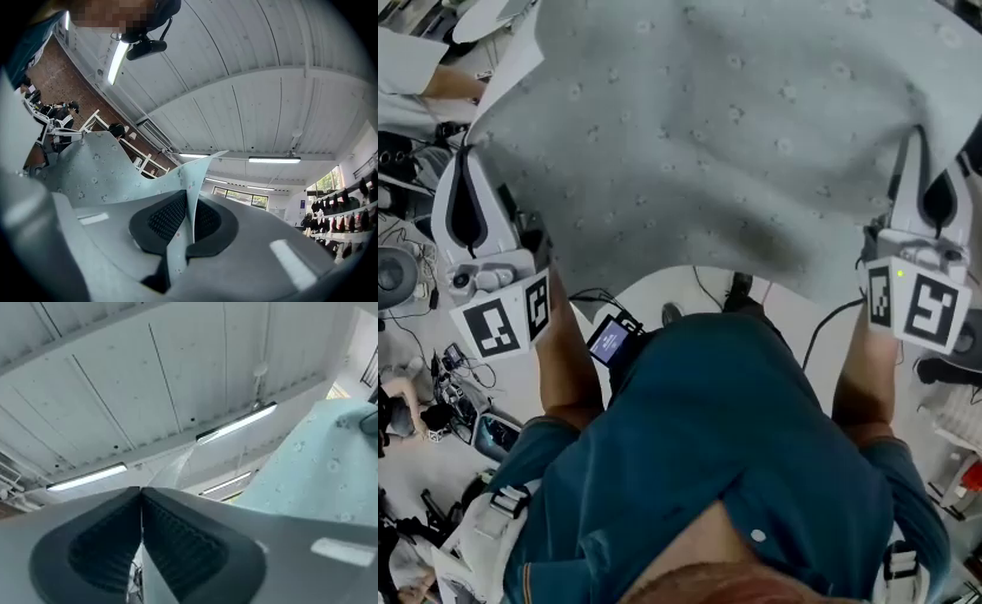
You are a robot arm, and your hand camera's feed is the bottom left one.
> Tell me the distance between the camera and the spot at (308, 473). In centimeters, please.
36
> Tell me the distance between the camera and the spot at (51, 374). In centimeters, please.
137
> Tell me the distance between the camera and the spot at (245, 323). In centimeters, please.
171
